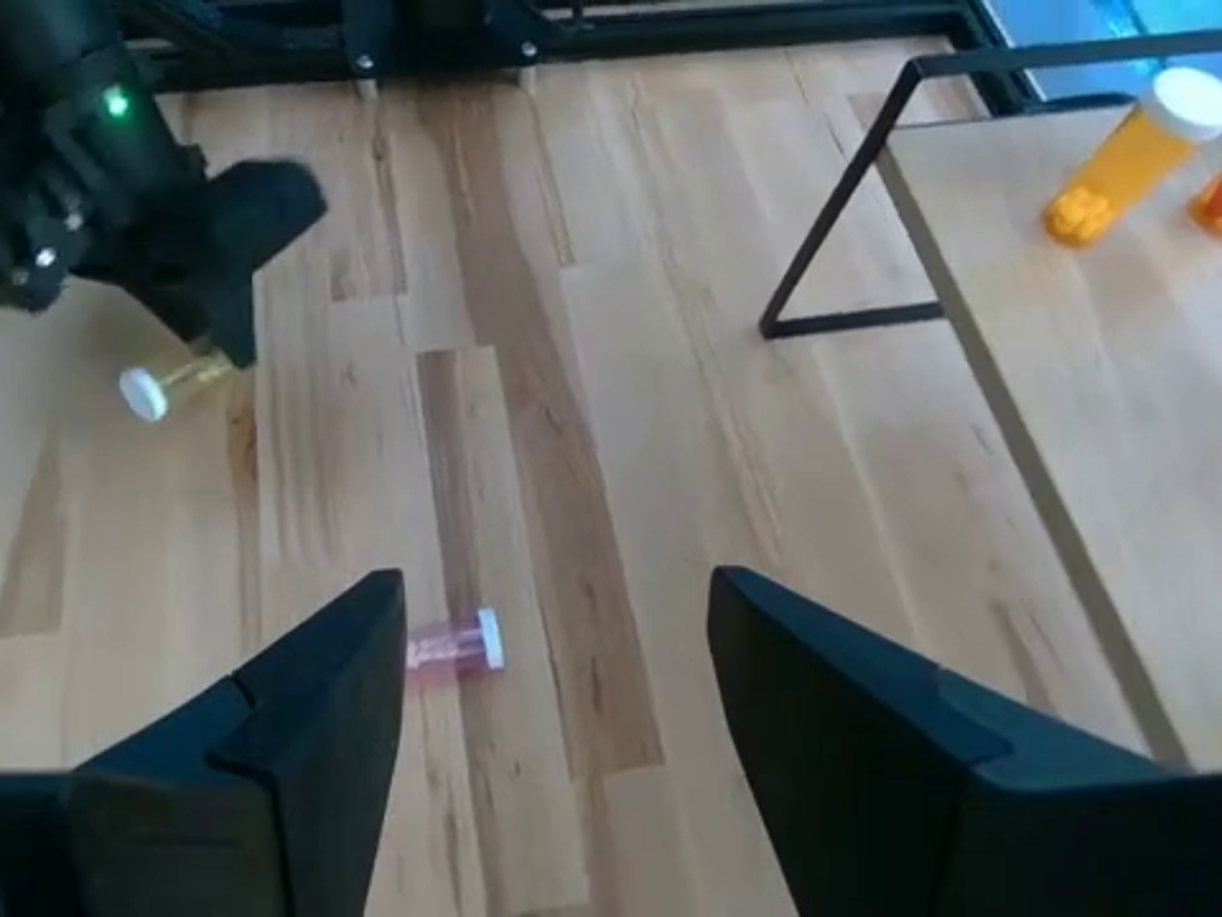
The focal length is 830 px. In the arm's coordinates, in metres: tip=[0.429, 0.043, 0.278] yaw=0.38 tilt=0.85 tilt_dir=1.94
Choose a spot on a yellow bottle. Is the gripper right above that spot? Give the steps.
Yellow bottle: at (1185, 113)
Spot straight below the gripper: (509, 807)
Gap right in the picture ≈ 0.213 m
Gap up in the picture ≈ 0.187 m
Picture right, in the arm's axes = (cos(yaw), sin(yaw)) = (cos(0.38), sin(0.38)) = (0.929, 0.371)
Picture up, in the arm's axes = (-sin(yaw), cos(yaw)) = (-0.371, 0.929)
Move = gap right * picture right + gap up * picture up = 0.213 * (0.929, 0.371) + 0.187 * (-0.371, 0.929) = (0.129, 0.253) m
Goal = tip + move = (0.429, 0.043) + (0.129, 0.253) = (0.558, 0.296) m
Length of the move = sqrt(0.129^2 + 0.253^2) = 0.284 m
Lined up (within 0.02 m)? 0.284 >= 0.02, so no
